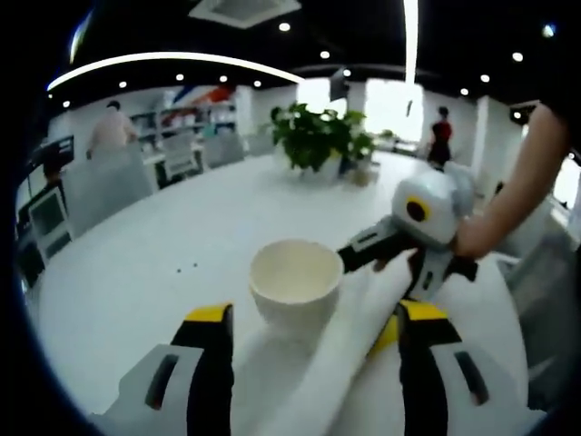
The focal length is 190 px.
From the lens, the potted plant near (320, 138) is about 0.59 m away.
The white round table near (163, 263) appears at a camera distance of 0.29 m.
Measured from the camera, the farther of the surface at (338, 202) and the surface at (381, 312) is the surface at (338, 202).
